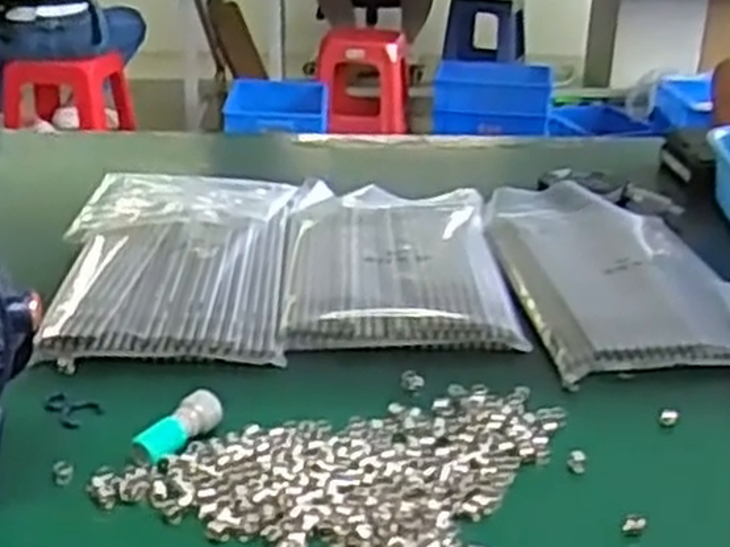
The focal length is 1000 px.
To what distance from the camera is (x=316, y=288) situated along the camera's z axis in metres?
0.81

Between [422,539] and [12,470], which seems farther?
[12,470]

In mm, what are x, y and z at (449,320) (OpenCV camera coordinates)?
(65, 36, 767)

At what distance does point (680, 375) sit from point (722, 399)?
1.52 inches

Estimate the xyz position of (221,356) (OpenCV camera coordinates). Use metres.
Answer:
(-0.103, 0.060, 0.725)

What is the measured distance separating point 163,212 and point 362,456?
0.39 m

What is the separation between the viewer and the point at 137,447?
613mm

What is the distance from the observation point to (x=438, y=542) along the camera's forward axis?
533mm

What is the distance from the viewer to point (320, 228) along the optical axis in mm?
926

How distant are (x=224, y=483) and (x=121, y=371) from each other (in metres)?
0.17

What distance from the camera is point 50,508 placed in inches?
22.57

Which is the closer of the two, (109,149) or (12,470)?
(12,470)

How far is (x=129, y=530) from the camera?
1.830 ft

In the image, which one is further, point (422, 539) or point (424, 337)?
point (424, 337)

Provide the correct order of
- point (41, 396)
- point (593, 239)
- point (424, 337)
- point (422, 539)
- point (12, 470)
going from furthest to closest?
point (593, 239) > point (424, 337) > point (41, 396) > point (12, 470) > point (422, 539)

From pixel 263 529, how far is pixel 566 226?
494 millimetres

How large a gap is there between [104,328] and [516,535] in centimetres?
34.8

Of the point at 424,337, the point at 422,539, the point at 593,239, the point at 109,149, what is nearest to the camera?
the point at 422,539

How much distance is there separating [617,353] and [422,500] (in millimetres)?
236

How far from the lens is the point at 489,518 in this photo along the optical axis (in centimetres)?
57.3

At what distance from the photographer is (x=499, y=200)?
1008mm

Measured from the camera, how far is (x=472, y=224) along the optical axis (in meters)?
0.95

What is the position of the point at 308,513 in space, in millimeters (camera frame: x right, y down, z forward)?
(-31, 134, 560)
